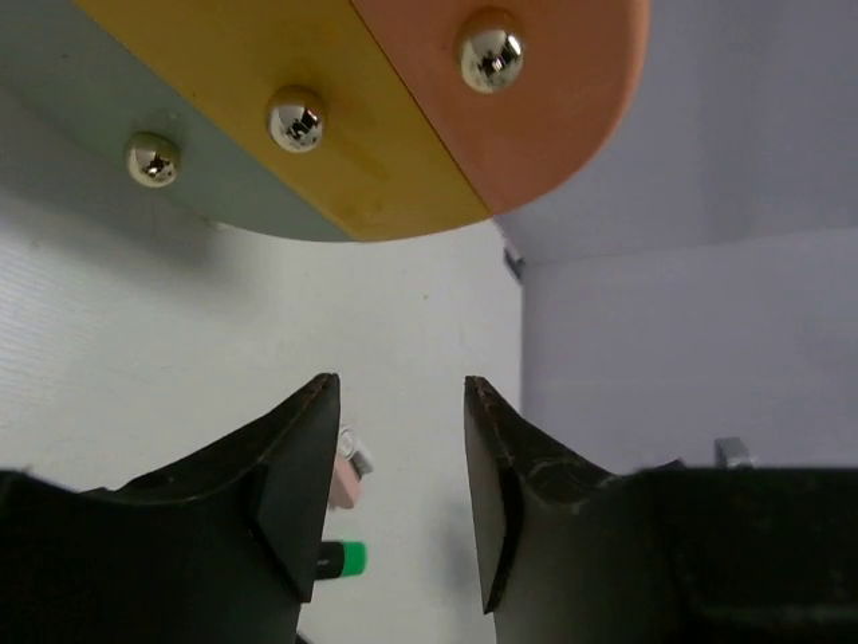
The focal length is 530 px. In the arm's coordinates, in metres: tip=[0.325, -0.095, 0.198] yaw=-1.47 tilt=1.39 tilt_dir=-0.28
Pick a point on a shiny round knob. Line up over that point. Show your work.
Shiny round knob: pixel (150, 154)
Where the gripper would land: (33, 414)
Offset right in the picture ≈ -0.006 m, ignoring height (the point only appears right of the landing spot because of the viewpoint)
Offset up in the picture ≈ 0.106 m
Picture right, in the arm's axes = (cos(yaw), sin(yaw)) = (cos(-1.47), sin(-1.47)) = (0.101, -0.995)
Picture up, in the arm's axes = (-sin(yaw), cos(yaw)) = (0.995, 0.101)
Move = offset right * picture right + offset up * picture up = -0.006 * (0.101, -0.995) + 0.106 * (0.995, 0.101) = (0.105, 0.017) m
Goal = tip + move = (0.325, -0.095) + (0.105, 0.017) = (0.430, -0.078) m
Distance to move = sqrt(0.105^2 + 0.017^2) = 0.106 m
Lined up to begin with (within 0.02 m)? 0.106 >= 0.02, so no
